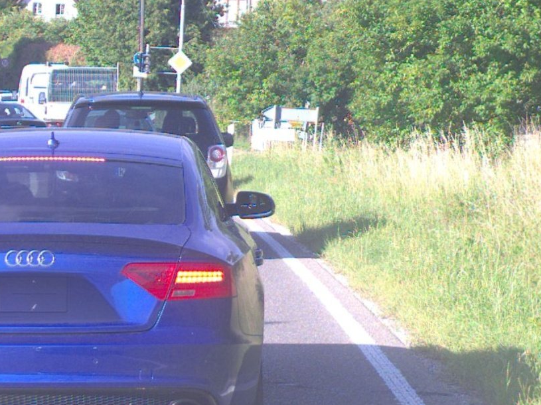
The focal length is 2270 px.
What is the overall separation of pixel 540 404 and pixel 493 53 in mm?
30994

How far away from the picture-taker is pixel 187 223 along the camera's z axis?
28.6ft

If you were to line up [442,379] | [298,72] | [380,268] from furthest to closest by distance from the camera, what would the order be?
[298,72]
[380,268]
[442,379]

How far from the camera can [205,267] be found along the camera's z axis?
8.65m

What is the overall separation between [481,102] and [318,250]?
18.6 metres

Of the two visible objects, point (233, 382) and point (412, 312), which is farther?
point (412, 312)

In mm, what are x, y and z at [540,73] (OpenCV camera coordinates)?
(4878, -2308, 41103)

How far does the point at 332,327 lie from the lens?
15.4 metres

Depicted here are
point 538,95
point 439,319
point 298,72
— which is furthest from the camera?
point 298,72

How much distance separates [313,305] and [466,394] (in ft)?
16.5

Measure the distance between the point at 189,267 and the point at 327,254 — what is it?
14335mm

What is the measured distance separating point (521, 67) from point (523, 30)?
82 centimetres

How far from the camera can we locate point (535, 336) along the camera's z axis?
534 inches

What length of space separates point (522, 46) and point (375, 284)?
22.9m

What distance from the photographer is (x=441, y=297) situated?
15.6m

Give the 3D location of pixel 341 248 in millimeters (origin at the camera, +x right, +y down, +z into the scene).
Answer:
(711, 453, 22869)

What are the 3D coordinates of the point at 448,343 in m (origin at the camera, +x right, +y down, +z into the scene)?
(1.09, 0.86, 14.02)

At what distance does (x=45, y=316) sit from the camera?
344 inches

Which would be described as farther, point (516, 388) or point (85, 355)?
point (516, 388)

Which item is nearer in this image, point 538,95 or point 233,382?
point 233,382

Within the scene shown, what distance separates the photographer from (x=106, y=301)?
28.7ft

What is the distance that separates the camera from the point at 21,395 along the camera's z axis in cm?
847

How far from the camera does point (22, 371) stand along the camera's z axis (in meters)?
8.47
